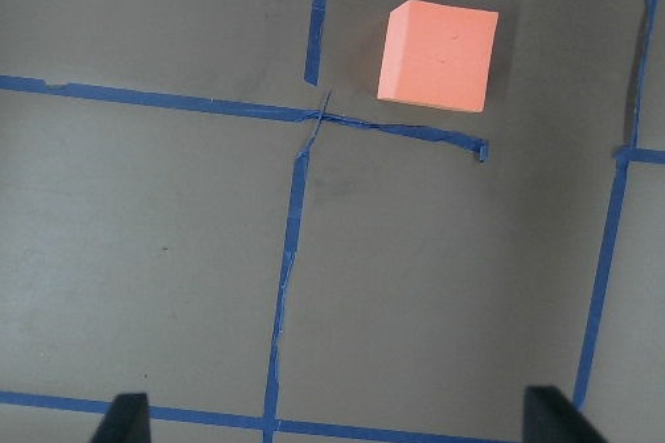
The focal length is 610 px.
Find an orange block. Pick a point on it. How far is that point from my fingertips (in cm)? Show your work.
Where the fingertips would meet: at (332, 404), depth ≈ 16.0 cm
Orange block: at (438, 45), depth ≈ 38.6 cm
Forward = object depth - fingertip depth = 38.6 - 16.0 = 22.6 cm
Right of the fingertips ≈ 8.3 cm
Down from the fingertips ≈ -14.4 cm
Straight-line distance = √(forward² + right² + down²) = √(22.6² + 8.3² + (-14.4)²) = 28.1 cm
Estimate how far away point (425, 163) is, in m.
0.456
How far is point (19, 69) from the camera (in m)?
0.442
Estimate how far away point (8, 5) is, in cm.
43.6
